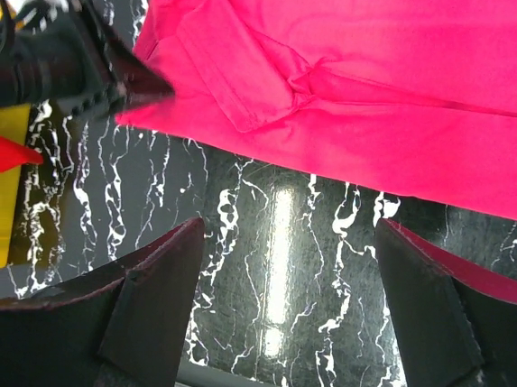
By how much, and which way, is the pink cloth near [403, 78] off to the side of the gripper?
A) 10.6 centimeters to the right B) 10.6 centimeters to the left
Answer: A
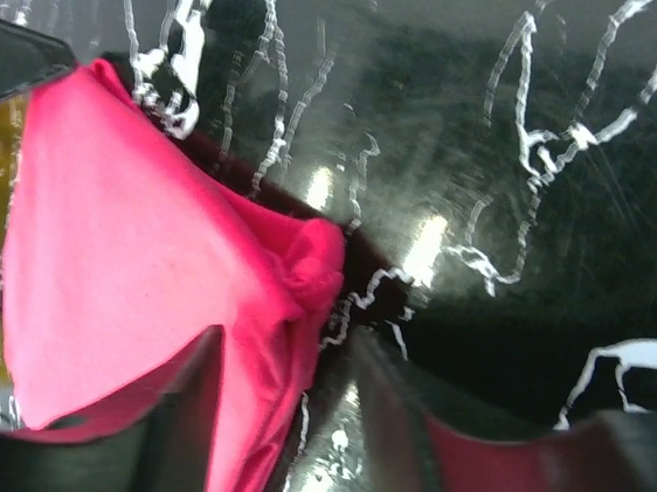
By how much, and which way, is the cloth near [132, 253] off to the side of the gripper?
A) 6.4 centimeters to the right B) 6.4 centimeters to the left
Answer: B
